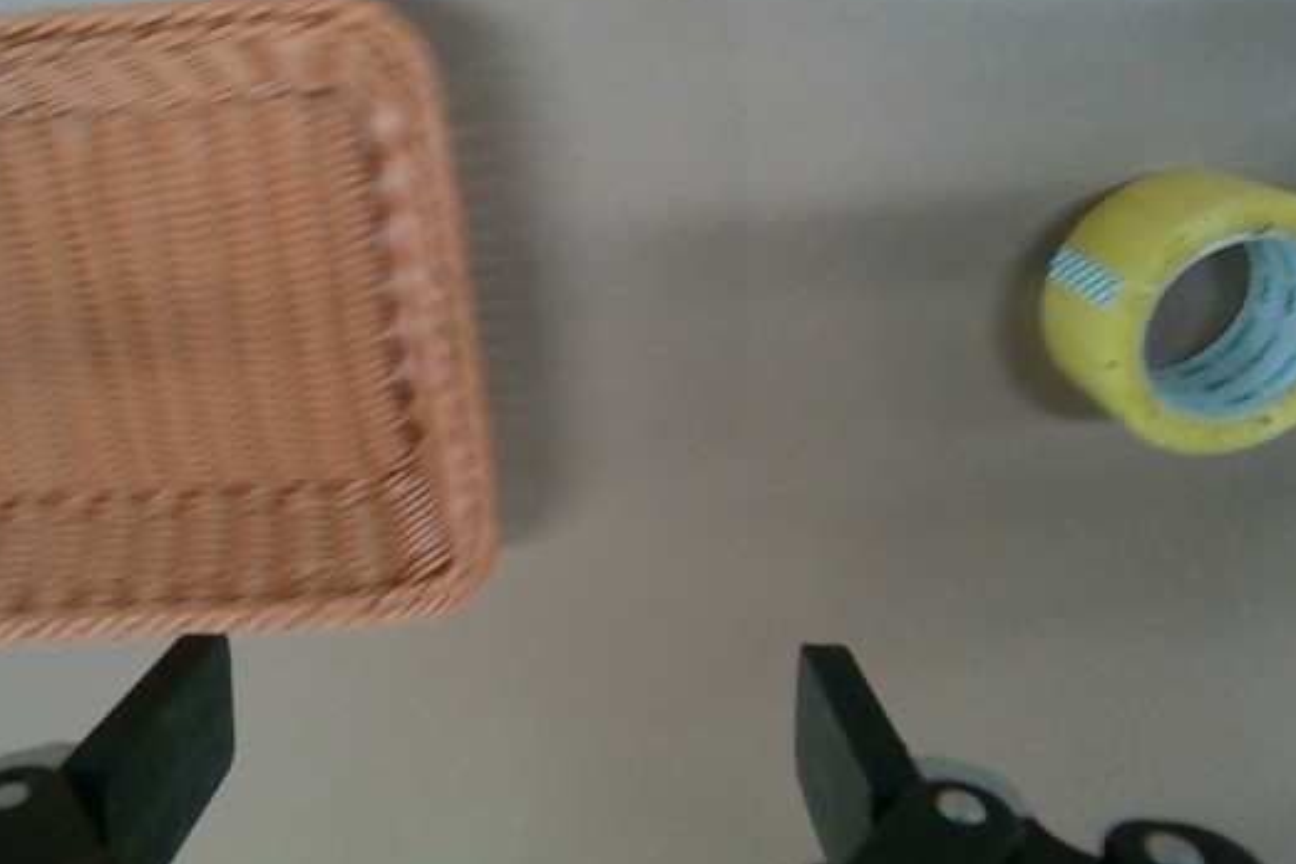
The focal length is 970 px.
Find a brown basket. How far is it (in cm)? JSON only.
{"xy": [130, 356], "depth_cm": 41.5}
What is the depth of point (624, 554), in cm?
46.3
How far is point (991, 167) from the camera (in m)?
0.400
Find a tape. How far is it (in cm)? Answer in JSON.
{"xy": [1289, 351], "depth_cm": 39.4}
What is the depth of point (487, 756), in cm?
50.7
